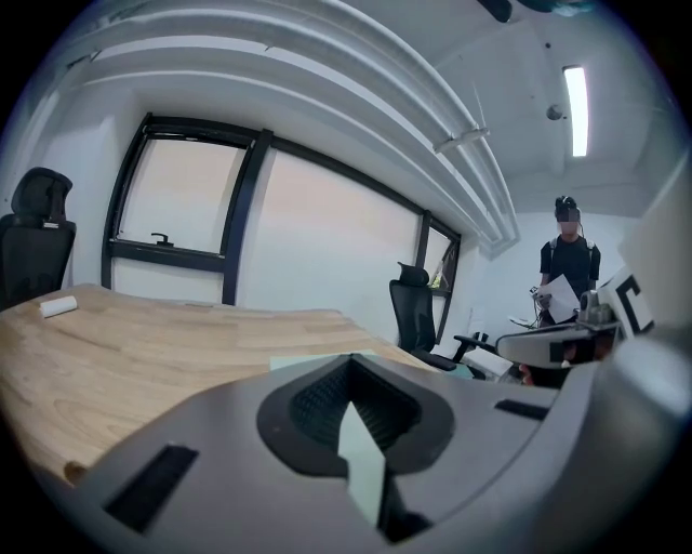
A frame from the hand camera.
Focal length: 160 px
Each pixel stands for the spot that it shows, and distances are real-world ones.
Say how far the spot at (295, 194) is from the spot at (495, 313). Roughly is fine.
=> Approximately 298 centimetres.
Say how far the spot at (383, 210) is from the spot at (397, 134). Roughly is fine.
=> Approximately 61 centimetres.
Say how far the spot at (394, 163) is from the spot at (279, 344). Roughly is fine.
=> Approximately 123 centimetres.
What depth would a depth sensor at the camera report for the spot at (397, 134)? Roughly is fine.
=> Approximately 90 centimetres.
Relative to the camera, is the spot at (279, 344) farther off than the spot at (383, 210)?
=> Nope.
